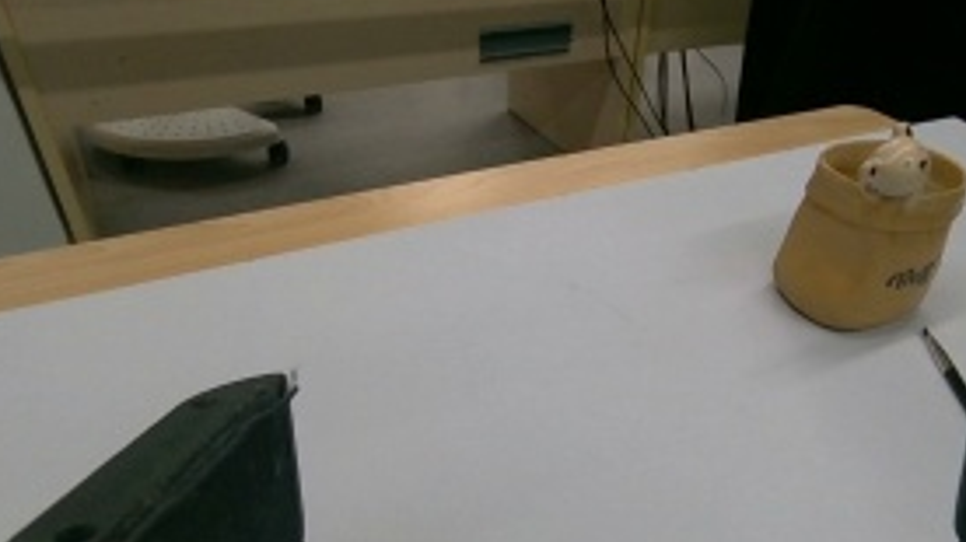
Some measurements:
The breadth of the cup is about 7.3cm.
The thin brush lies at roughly 38.0cm from the camera.
